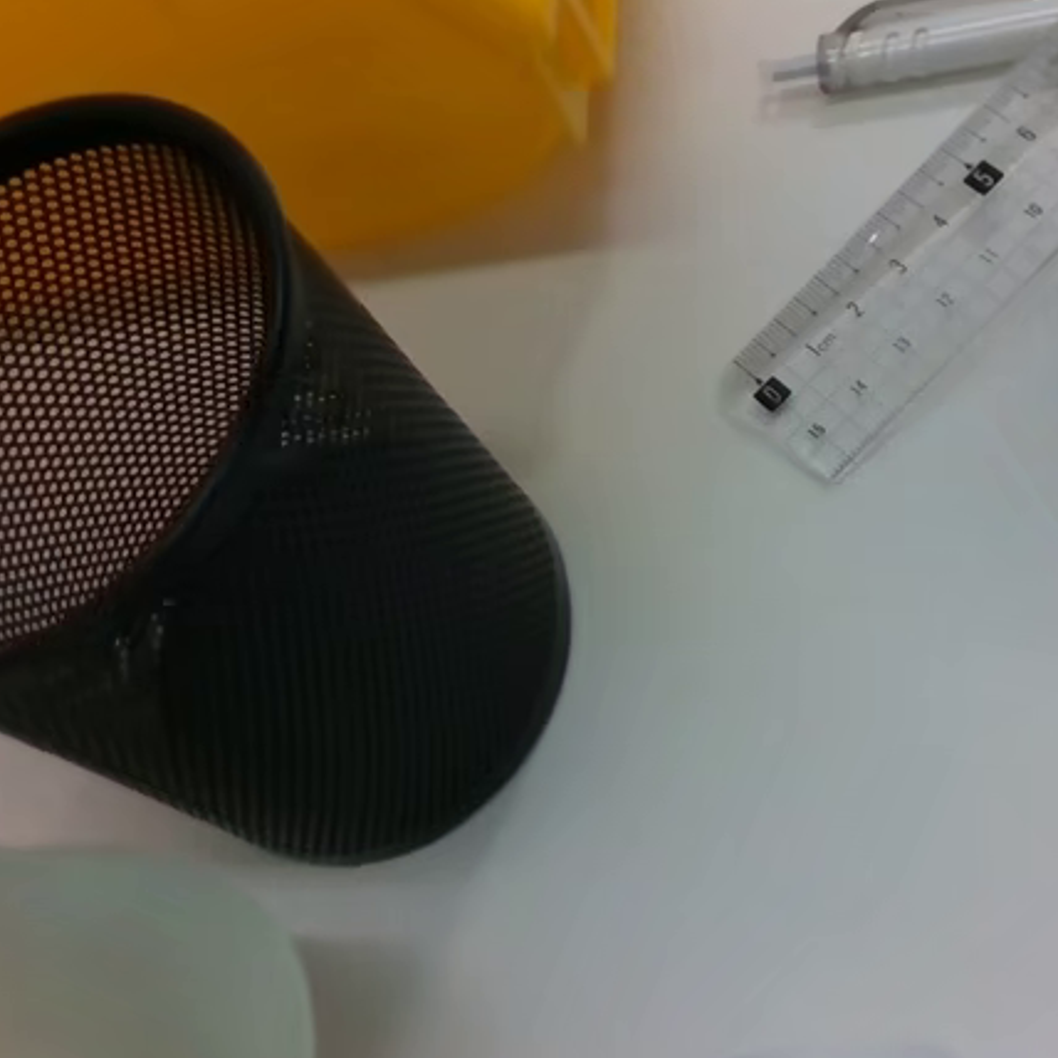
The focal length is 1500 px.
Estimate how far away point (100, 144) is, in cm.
20.7
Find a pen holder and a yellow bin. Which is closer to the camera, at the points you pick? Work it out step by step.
Pen holder: pixel (221, 577), depth ≈ 17.5 cm
Yellow bin: pixel (221, 80), depth ≈ 25.9 cm
Depths: 17.5 < 25.9
Answer: pen holder
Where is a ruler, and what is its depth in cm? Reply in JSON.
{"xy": [967, 255], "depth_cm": 25.6}
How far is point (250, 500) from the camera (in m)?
0.172
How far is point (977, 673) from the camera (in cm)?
23.1
